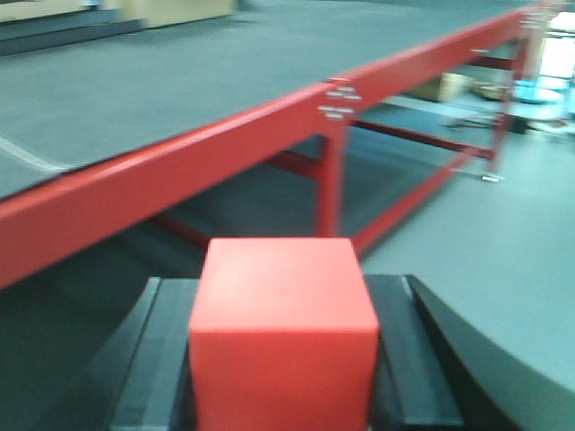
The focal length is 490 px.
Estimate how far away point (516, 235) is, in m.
1.99
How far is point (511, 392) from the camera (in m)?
0.08
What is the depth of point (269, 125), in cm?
91.0
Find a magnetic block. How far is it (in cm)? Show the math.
Location: (285, 323)
Opposite edges: (190, 334), (379, 334)
Span in pixels = 379 − 190 = 189 px
True span ≈ 3.5 cm
Depth = focal length × true span / span in pixels = 490 × 3.5 / 189 = 9.1 cm
